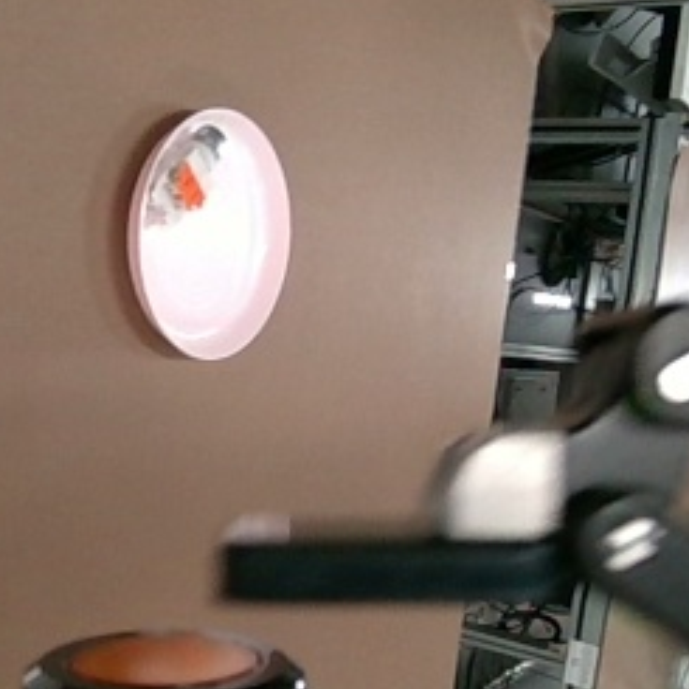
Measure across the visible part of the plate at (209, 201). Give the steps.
True size ~ 18.0 cm
Edges: (209, 111), (209, 358)
Size in the image = 358 - 111 = 247 px
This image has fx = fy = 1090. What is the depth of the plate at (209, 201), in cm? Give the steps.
Distance from the camera = focal length * true size / size in the image = 1090 * 18.0 / 247 = 79.4 cm
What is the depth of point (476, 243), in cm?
122.1
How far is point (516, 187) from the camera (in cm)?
128.7
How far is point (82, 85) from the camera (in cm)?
69.7
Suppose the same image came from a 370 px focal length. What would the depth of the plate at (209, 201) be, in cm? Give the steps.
Distance from the camera = focal length * true size / size in the image = 370 * 18.0 / 247 = 27.0 cm
